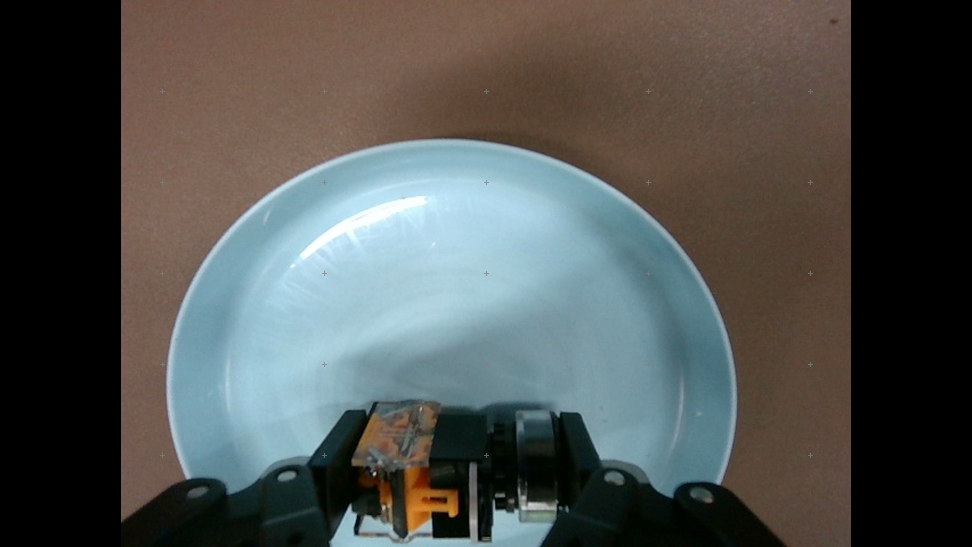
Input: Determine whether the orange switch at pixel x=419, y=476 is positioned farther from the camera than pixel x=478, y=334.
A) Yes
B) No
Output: B
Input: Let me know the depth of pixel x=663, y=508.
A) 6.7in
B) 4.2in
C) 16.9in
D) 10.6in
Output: B
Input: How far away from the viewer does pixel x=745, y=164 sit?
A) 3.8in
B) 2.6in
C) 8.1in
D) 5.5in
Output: D
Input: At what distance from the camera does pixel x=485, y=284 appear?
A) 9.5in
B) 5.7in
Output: B
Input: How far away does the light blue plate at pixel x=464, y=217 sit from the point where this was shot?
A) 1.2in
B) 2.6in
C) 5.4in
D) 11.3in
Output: C
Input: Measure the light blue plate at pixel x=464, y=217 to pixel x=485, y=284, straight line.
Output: 0.9in
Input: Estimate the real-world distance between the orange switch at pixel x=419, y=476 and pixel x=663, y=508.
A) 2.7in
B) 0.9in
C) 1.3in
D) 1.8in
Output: A
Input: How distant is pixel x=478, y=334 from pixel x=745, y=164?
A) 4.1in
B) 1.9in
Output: A
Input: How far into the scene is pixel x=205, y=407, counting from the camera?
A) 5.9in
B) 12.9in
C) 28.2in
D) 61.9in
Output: A
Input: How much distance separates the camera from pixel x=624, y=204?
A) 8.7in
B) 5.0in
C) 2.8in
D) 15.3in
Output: B
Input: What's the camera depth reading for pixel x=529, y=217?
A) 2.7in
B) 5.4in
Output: B
